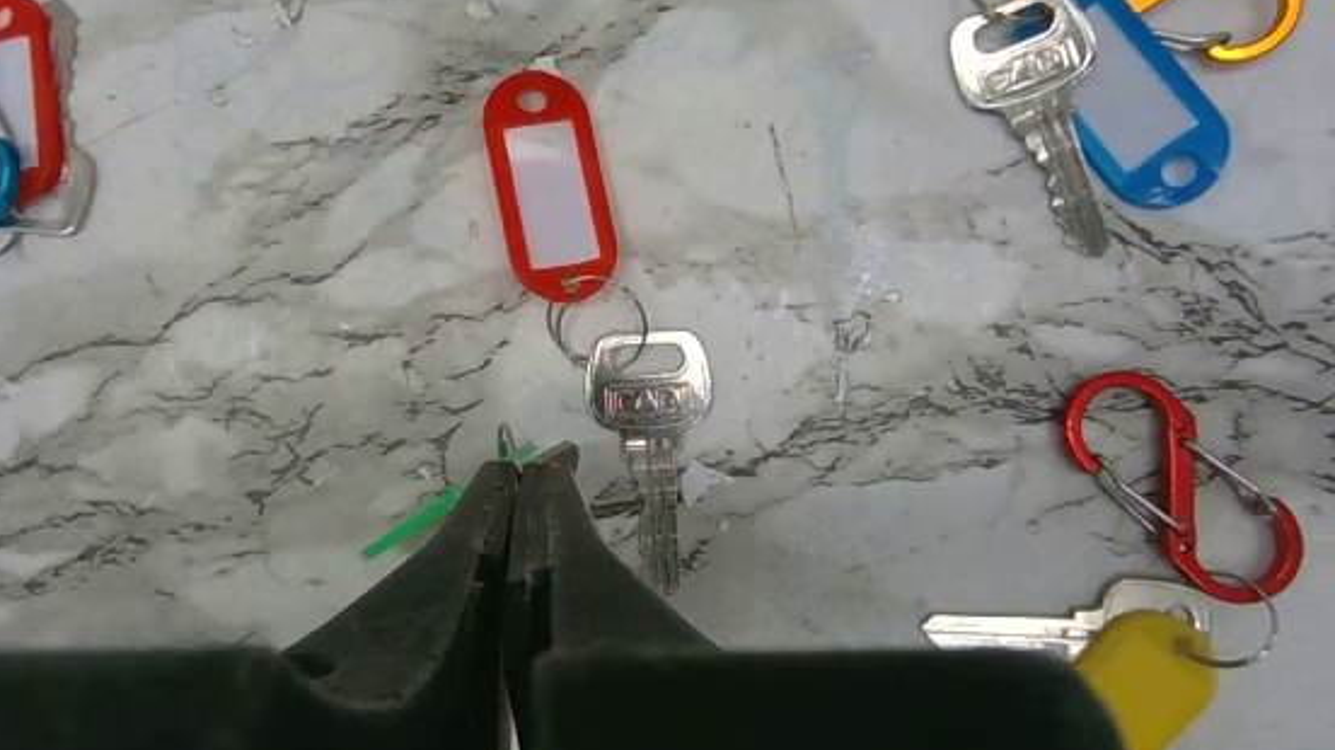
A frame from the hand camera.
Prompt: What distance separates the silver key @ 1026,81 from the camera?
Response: 185mm

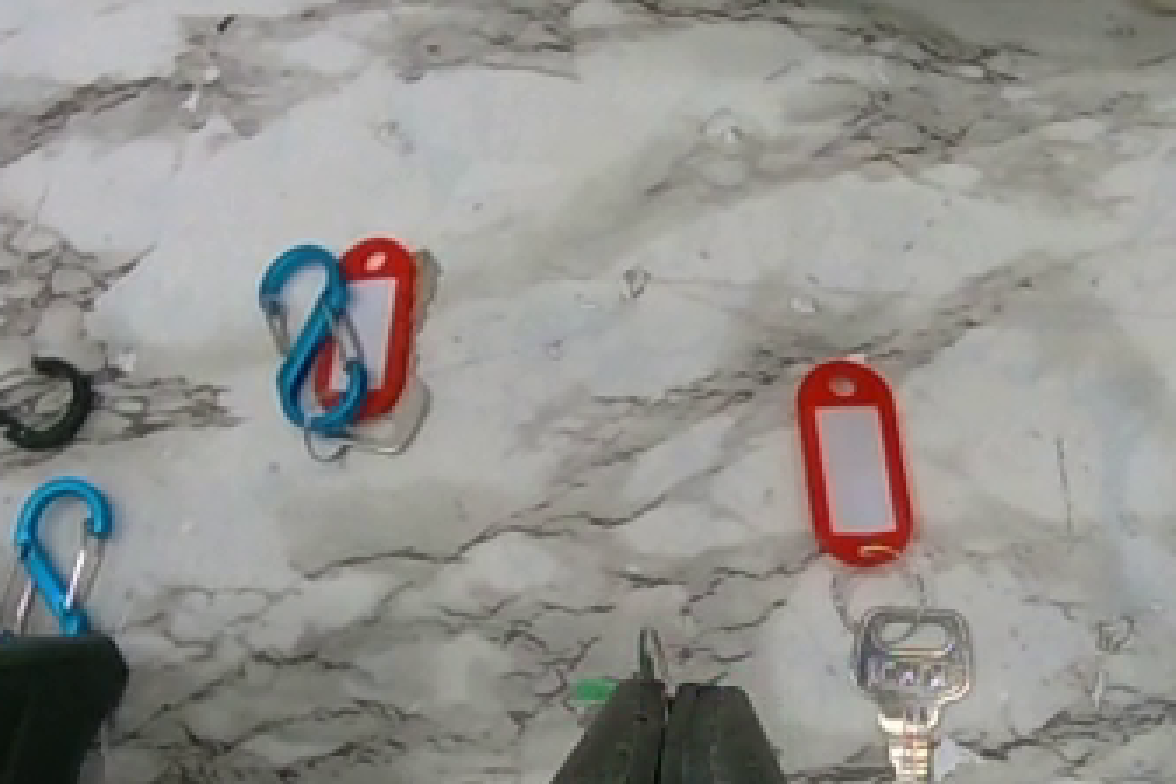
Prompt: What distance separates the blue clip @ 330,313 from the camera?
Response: 329mm

